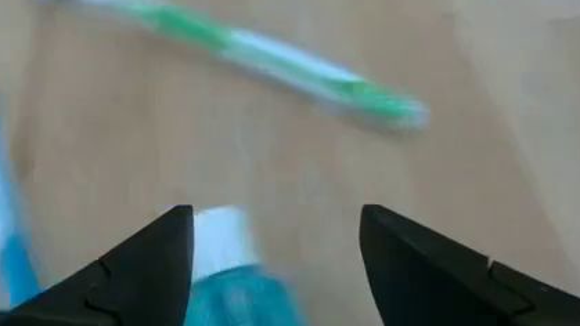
The point at x=17, y=294 — depth? A rough figure will do. Use a full sentence.
Looking through the camera, the point at x=17, y=294 is about 133mm away.

The point at x=184, y=101 — depth? A rough figure will do. Use a full sentence.
Looking through the camera, the point at x=184, y=101 is about 179mm away.

The point at x=421, y=209 — depth? A rough figure will do. Use a full sentence.
Looking through the camera, the point at x=421, y=209 is about 171mm away.

The point at x=92, y=278 — depth? A rough figure will do. Use a full sentence.
Looking through the camera, the point at x=92, y=278 is about 65mm away.

The point at x=324, y=32 — depth? A rough figure will do. Use a full sentence.
Looking through the camera, the point at x=324, y=32 is about 208mm away.

The point at x=307, y=180 — depth? A rough figure will do. Use a full sentence.
Looking through the camera, the point at x=307, y=180 is about 170mm away.

What depth does the camera see the point at x=248, y=149 at? A rough figure will do. Use a full sentence.
Measured from the camera, the point at x=248, y=149 is 173mm away.

What's the spatial distance between the point at x=184, y=101 and the point at x=307, y=180? A rough figure will do. Use a full sentence.
As the crow flies, the point at x=184, y=101 to the point at x=307, y=180 is 59mm.

